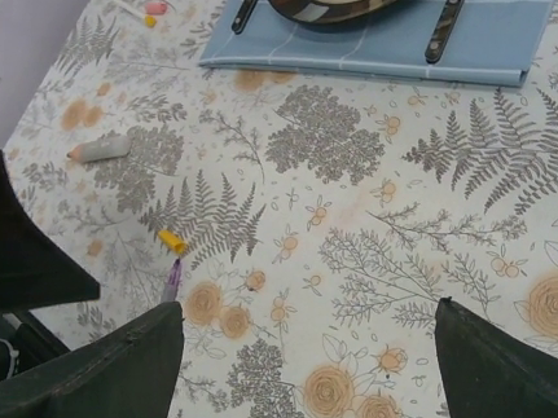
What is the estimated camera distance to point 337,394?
36.1 cm

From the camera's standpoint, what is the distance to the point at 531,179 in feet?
1.135

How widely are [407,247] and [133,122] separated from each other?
0.375 metres

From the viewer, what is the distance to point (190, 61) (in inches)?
23.47

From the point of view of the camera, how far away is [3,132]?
0.774 m

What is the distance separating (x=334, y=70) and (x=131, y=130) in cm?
26.1

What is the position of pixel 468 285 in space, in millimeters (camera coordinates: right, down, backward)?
(131, 53, -341)

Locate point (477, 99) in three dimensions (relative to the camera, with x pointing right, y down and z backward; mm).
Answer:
(154, -85, -391)

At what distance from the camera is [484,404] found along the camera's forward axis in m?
0.101

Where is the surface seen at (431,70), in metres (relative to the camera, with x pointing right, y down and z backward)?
(0.121, -0.109, -0.404)

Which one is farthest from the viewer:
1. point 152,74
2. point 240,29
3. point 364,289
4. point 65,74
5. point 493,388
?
point 65,74

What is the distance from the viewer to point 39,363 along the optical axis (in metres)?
0.539

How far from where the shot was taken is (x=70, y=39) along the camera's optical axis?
2.499 ft

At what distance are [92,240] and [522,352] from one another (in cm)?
53.8

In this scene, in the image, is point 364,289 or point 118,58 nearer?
point 364,289

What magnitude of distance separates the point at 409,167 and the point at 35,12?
628mm

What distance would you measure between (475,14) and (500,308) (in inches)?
9.60

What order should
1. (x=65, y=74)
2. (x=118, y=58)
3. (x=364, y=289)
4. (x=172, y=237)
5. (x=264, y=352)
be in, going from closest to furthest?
1. (x=364, y=289)
2. (x=264, y=352)
3. (x=172, y=237)
4. (x=118, y=58)
5. (x=65, y=74)

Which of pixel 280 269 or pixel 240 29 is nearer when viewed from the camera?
pixel 280 269

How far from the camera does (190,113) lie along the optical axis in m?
0.563

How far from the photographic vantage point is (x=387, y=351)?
1.157 ft

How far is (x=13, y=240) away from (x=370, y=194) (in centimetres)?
25.5

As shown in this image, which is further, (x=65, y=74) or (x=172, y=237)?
(x=65, y=74)
